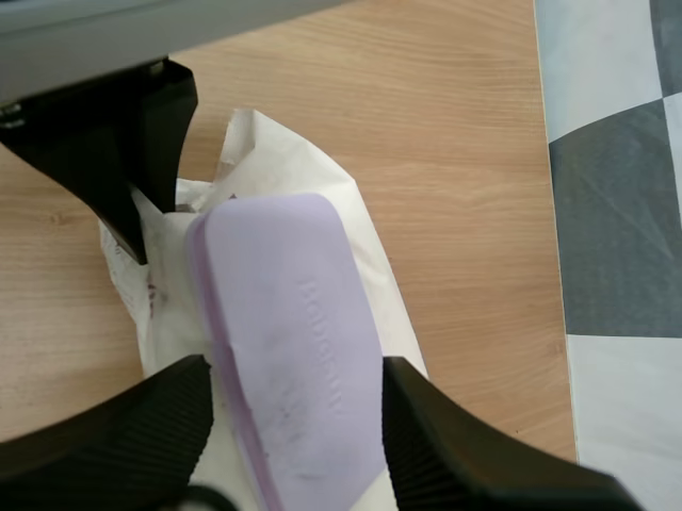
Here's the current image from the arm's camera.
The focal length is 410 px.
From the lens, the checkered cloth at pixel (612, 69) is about 287 millimetres away.
